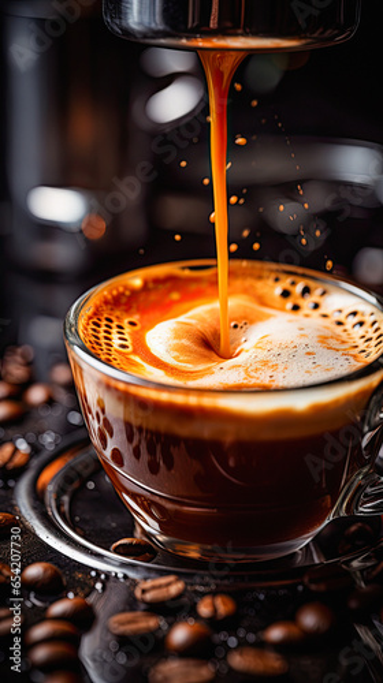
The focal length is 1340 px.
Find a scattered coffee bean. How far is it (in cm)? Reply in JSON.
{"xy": [257, 663], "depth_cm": 26.9}
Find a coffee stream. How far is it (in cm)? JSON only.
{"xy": [218, 163], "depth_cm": 29.8}
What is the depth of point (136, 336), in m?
0.31
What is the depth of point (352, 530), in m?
0.32
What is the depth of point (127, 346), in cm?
30.7
